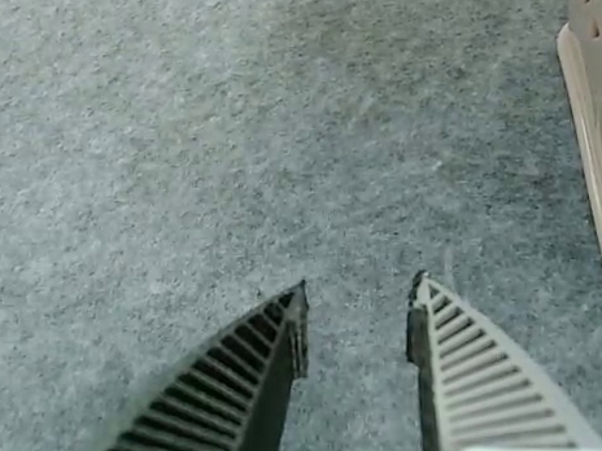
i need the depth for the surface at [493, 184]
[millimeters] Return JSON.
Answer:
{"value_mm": 199}
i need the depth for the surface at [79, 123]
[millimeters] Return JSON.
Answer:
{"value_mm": 297}
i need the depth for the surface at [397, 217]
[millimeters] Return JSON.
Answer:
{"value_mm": 206}
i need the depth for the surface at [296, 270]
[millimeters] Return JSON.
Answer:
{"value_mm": 209}
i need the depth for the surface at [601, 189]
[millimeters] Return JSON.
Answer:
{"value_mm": 177}
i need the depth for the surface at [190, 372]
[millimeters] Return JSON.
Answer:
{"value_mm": 103}
